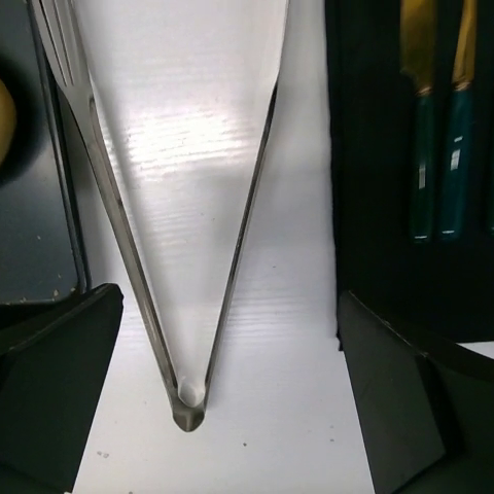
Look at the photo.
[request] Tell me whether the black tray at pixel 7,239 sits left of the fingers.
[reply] Yes.
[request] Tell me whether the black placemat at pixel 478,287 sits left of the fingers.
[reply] No.
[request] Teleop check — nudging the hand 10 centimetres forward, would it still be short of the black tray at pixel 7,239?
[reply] No.
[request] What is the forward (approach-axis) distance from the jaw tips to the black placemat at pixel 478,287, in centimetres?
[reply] 5.6 centimetres.
